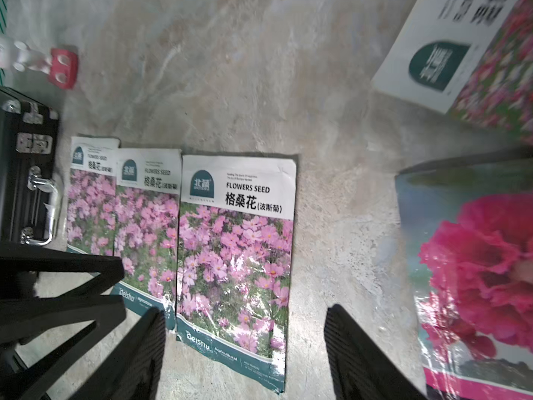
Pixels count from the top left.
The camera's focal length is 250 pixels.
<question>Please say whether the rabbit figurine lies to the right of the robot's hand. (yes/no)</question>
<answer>No.</answer>
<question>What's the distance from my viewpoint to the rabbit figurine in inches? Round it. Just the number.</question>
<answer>13</answer>
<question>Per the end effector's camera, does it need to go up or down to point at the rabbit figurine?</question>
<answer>up</answer>
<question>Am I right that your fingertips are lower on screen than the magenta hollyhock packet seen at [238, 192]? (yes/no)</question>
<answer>Yes.</answer>
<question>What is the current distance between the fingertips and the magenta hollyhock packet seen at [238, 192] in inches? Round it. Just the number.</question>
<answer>5</answer>
